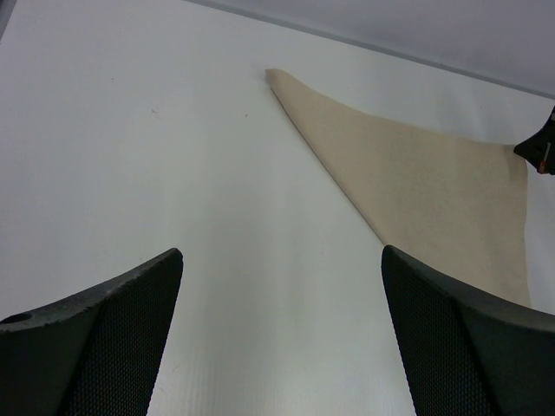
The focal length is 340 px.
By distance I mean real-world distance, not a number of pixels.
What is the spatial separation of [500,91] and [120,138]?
0.77m

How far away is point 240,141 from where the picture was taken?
1.613 feet

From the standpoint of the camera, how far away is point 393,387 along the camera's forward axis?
16.84 inches

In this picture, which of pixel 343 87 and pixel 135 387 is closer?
pixel 135 387

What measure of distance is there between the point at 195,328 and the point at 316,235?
19.7 cm

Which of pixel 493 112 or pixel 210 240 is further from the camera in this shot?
pixel 493 112

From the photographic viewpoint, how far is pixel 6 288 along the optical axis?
34.4cm

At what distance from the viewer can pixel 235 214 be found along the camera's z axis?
1.472 feet

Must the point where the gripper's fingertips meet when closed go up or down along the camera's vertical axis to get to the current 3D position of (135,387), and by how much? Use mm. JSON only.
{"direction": "down", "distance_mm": 36}

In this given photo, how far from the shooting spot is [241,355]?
0.39 m

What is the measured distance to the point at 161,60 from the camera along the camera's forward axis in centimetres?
50.4

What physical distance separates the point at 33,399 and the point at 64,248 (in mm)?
364

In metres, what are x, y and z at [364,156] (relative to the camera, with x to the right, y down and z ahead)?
(0.133, -0.086, 0.549)

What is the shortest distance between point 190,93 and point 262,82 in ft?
0.39

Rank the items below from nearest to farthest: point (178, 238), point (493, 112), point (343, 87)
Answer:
point (178, 238), point (343, 87), point (493, 112)

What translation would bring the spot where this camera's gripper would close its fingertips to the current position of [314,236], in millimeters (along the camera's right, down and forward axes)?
(46, 18, 323)

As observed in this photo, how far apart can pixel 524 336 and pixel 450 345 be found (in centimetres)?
3.0

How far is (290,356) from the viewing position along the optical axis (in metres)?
0.40

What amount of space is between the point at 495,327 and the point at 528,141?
603mm

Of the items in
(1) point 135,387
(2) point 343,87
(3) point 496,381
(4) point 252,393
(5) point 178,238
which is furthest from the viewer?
(2) point 343,87

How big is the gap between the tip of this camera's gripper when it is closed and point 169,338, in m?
0.28

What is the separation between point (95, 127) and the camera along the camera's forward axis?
43.5cm

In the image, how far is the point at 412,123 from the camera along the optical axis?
0.61 m

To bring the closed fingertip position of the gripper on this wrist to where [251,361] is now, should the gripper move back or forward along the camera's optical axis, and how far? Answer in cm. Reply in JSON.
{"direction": "forward", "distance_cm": 24.0}

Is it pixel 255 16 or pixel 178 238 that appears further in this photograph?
pixel 255 16

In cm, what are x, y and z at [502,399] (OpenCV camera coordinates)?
(4.5, 3.9, 6.9)

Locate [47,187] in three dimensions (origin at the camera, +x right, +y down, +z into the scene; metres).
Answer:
(-0.273, -0.026, 0.391)
